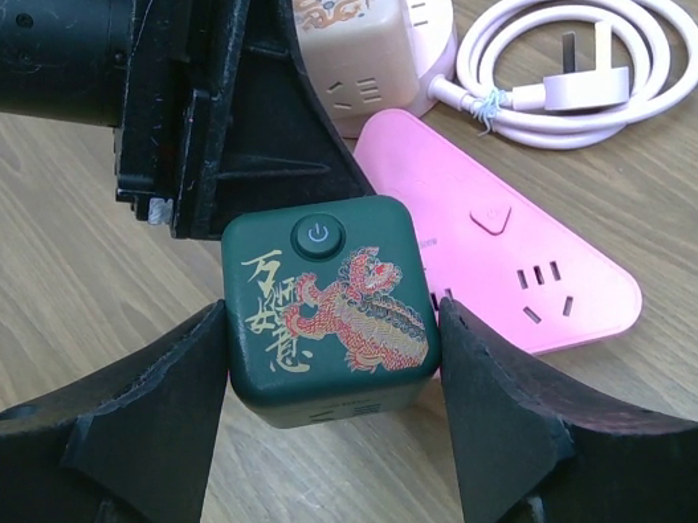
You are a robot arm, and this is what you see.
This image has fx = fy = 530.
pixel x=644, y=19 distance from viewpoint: 249 millimetres
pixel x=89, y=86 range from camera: 146 millimetres
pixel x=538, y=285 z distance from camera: 200 millimetres
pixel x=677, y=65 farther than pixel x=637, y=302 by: 59 millimetres
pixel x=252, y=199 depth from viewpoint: 180 millimetres
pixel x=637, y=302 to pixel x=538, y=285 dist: 35 millimetres
